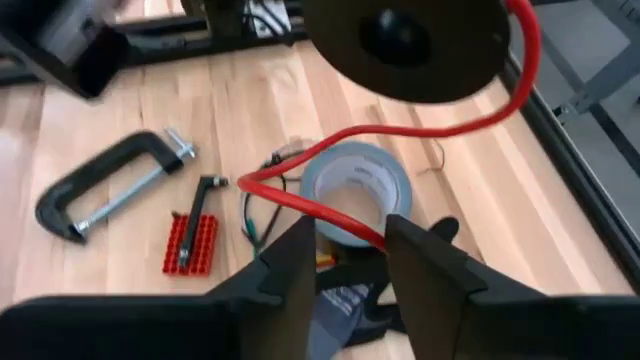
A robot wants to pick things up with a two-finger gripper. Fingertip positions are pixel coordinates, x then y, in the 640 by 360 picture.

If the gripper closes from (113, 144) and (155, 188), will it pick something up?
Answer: Yes

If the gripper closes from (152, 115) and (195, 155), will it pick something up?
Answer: No

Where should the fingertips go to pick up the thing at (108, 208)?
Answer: [[141, 168], [189, 128]]

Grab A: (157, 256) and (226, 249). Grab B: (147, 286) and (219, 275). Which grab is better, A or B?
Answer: A

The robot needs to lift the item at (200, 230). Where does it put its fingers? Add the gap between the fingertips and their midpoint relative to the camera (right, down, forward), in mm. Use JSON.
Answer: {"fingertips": [[167, 222], [227, 225]], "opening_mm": 67, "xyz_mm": [-134, 52, 355]}

